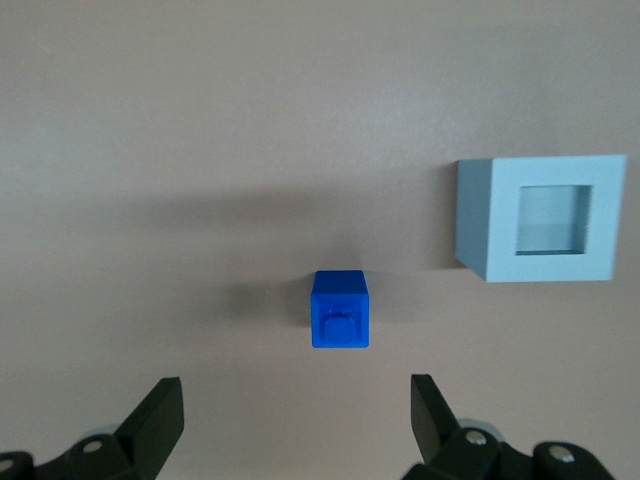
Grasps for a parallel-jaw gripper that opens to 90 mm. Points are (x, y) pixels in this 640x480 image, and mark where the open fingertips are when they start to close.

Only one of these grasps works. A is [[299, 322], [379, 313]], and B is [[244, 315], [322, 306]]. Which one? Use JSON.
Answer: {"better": "A", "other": "finger_hits_object"}

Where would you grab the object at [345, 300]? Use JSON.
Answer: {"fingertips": [[299, 310], [378, 310]]}

